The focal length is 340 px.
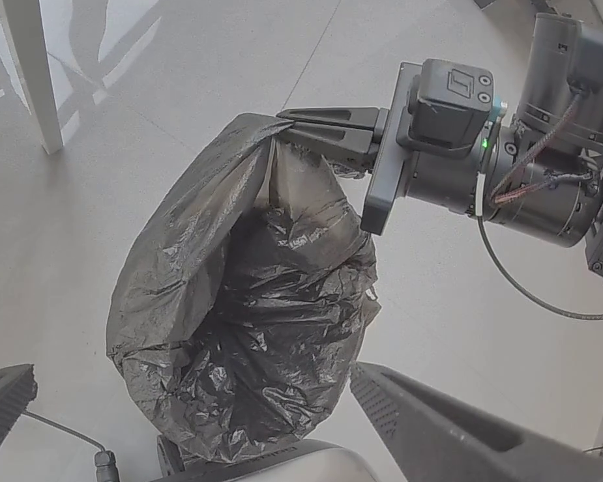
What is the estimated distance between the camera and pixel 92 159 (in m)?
0.41

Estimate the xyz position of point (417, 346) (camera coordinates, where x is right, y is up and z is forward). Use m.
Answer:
(0.271, -0.236, 0.783)

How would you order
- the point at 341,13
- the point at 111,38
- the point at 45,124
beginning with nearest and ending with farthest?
the point at 45,124
the point at 111,38
the point at 341,13

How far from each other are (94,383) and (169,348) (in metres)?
0.29

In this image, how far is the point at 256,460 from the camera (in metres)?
0.33

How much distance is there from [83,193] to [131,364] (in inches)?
12.04

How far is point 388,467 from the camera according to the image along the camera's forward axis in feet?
2.42

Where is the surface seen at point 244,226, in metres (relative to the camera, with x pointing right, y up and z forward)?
(-0.050, 0.012, 0.299)

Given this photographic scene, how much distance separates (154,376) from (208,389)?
79mm

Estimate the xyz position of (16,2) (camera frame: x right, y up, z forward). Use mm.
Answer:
(-156, 143, 118)

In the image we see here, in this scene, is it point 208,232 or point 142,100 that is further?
point 142,100

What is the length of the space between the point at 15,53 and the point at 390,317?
750 mm

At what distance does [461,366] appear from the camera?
896mm

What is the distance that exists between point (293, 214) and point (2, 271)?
38.8 centimetres

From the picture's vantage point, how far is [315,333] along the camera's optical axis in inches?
13.41

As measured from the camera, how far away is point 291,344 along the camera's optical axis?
345mm

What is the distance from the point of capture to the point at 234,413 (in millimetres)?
283

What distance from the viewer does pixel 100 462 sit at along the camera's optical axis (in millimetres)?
317

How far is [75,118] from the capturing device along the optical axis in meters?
0.39

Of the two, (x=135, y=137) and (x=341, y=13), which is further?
(x=341, y=13)

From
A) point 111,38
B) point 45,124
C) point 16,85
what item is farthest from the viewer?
point 111,38

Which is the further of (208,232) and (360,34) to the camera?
(360,34)

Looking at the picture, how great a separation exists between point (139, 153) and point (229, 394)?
359mm
